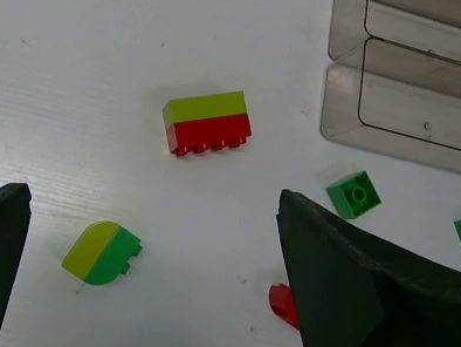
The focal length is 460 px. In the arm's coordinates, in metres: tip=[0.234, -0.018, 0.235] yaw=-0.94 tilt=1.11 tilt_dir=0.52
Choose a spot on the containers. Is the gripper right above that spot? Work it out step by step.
Containers: at (415, 114)
Going straight down, the gripper lands at: (104, 226)
Error right in the image ≈ 0.300 m
Error up in the image ≈ 0.113 m
Image right, in the arm's axes = (cos(yaw), sin(yaw)) = (cos(-0.94), sin(-0.94)) = (0.590, -0.808)
Image up, in the arm's axes = (-sin(yaw), cos(yaw)) = (0.808, 0.590)
Move = error right * image right + error up * image up = 0.300 * (0.590, -0.808) + 0.113 * (0.808, 0.590) = (0.268, -0.176) m
Target = tip + move = (0.234, -0.018) + (0.268, -0.176) = (0.502, -0.194) m
Distance to move = sqrt(0.268^2 + (-0.176)^2) = 0.321 m
Lined up (within 0.02 m)? 0.321 >= 0.02, so no
